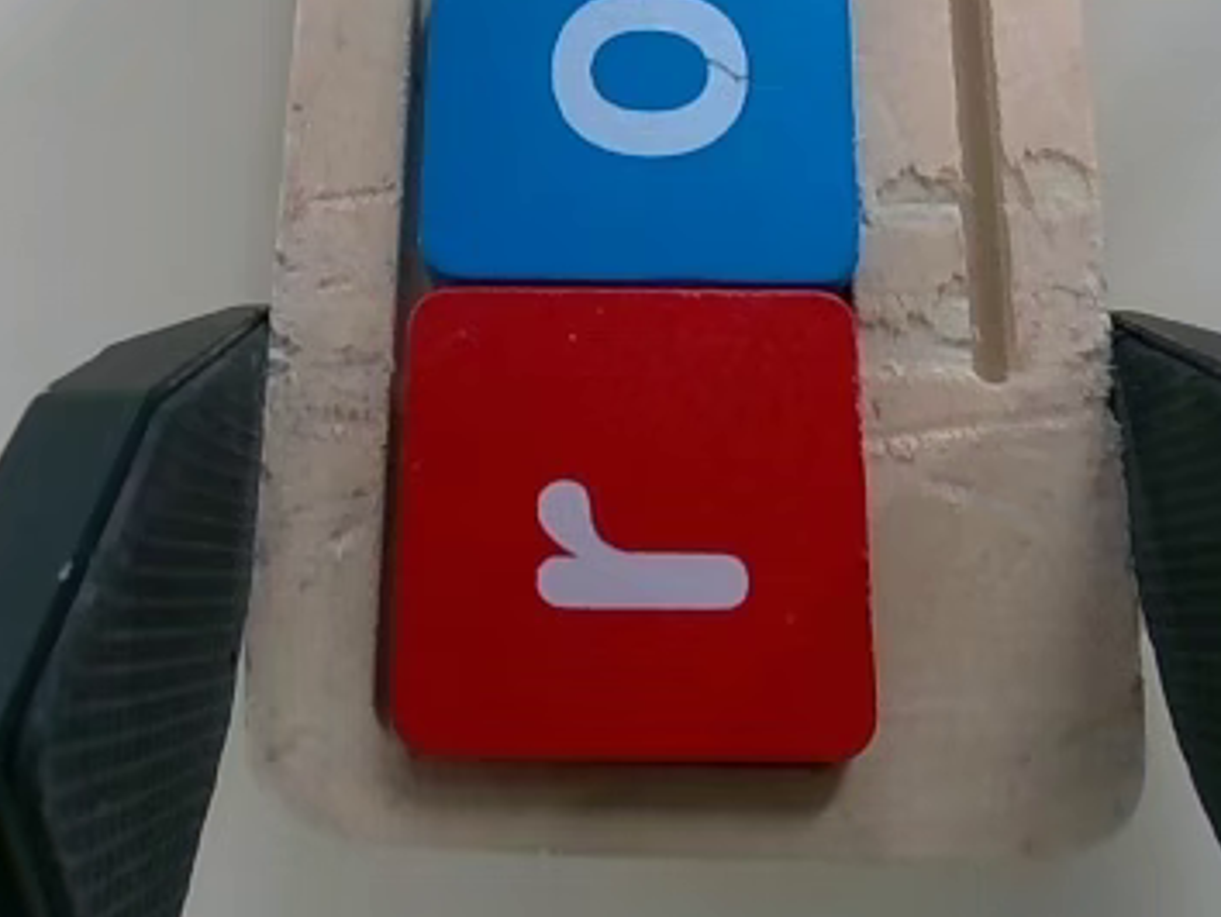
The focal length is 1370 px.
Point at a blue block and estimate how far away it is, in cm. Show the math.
Pixel: (639, 118)
Opposite edges: (426, 85), (850, 90)
Size in pixels = √((850 − 426)² + (90 − 85)²) = 424 px
Real size ≈ 3.2 cm
Depth = focal length × real size / size in pixels = 1370 × 3.2 / 424 = 10.3 cm
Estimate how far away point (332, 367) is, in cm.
9.9
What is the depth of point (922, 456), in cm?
9.8
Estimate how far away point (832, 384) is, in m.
0.093
